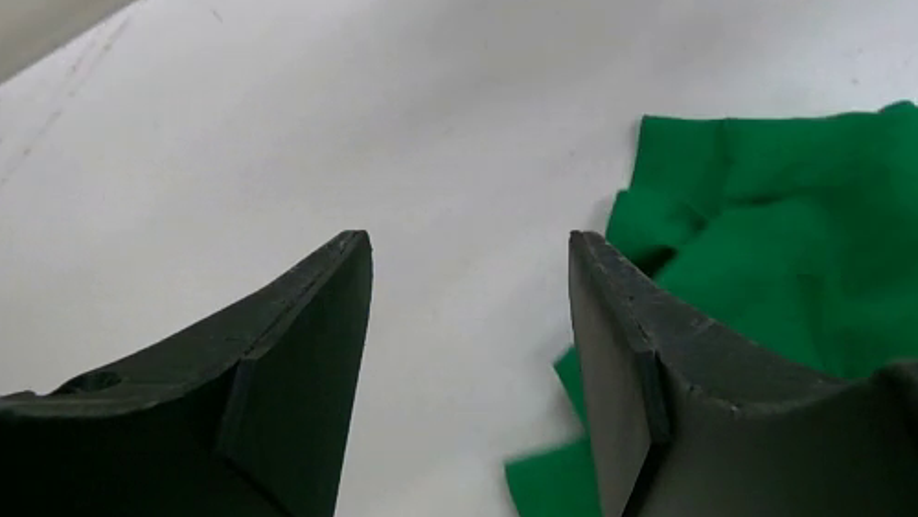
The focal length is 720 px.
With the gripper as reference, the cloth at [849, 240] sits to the right.
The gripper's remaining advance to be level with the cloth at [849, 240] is 10 cm.
